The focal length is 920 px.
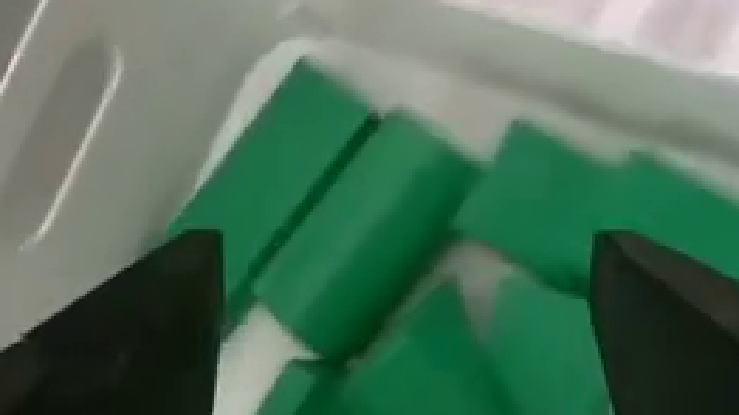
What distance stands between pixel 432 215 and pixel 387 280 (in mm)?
19

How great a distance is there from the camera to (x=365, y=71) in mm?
249

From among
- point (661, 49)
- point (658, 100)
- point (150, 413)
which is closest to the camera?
point (150, 413)

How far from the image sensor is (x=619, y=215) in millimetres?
203

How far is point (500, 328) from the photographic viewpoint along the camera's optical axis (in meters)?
0.21

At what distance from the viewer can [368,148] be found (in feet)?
0.77

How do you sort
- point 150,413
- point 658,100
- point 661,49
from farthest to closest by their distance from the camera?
1. point 661,49
2. point 658,100
3. point 150,413

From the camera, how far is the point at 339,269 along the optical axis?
0.23m

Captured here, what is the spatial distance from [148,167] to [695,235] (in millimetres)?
142

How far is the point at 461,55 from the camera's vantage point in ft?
0.72

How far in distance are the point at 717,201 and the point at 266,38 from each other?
0.422ft

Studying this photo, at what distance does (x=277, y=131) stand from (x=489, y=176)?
0.07 m

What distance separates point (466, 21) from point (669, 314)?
0.418 feet

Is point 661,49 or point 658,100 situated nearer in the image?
point 658,100

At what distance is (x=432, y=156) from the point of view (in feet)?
0.73

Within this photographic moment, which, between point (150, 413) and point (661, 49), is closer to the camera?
point (150, 413)

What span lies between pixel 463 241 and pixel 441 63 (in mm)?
45

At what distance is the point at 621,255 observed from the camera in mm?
99

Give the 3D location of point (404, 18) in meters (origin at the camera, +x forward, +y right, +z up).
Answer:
(0.220, 0.008, 0.046)

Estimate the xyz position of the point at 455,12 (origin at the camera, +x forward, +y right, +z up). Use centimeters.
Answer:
(20.3, 1.9, 4.4)

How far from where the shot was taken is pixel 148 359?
0.254 feet

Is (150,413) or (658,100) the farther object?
(658,100)

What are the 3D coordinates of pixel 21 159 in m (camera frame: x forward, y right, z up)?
(0.229, -0.090, 0.012)
